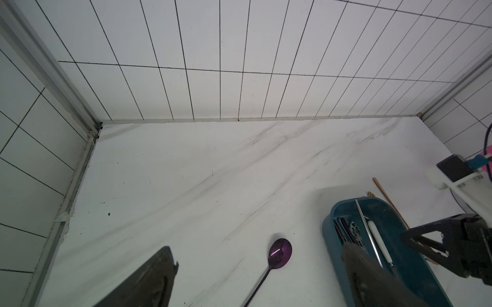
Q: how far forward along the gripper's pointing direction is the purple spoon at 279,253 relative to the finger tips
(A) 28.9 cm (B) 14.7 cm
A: (B)
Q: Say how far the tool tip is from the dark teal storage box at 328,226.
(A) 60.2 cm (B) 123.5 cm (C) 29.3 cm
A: (C)
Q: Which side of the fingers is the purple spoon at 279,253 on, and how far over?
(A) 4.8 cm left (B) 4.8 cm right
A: (B)
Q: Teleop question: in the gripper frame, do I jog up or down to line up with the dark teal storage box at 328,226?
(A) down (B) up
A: (A)
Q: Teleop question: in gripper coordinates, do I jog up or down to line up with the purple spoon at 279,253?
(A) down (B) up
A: (A)
